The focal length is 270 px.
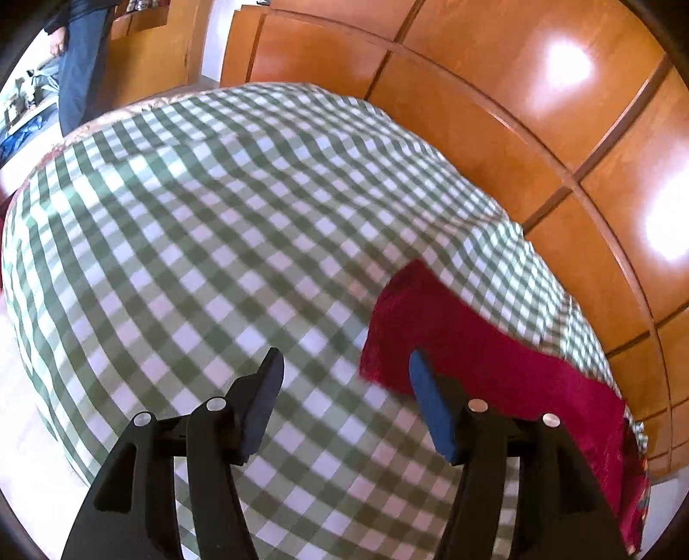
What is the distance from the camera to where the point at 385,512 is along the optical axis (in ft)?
0.389

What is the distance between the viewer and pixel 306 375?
0.494 ft

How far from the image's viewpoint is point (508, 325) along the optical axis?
0.806 ft

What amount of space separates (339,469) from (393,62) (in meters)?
0.547

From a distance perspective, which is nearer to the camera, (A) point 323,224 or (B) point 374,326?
(B) point 374,326

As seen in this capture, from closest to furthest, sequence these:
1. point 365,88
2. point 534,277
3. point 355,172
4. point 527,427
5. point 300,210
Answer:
point 527,427
point 300,210
point 355,172
point 534,277
point 365,88

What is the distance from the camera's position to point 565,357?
256 millimetres

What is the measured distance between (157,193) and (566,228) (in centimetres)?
56.8

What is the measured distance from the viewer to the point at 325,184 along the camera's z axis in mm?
242

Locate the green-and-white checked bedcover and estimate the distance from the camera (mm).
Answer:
[215,224], 179 mm

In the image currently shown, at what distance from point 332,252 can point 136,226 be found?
0.156 meters

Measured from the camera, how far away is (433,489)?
0.442 feet

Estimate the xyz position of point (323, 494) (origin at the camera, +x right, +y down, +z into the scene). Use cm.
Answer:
(-1.2, 12.3, 11.6)

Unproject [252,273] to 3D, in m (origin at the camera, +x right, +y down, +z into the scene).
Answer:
(-0.061, -0.005, 0.170)

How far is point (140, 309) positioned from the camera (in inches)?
5.09

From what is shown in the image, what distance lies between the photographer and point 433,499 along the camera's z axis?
0.428 ft

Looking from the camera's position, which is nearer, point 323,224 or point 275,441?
point 275,441

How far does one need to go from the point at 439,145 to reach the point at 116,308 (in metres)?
0.492
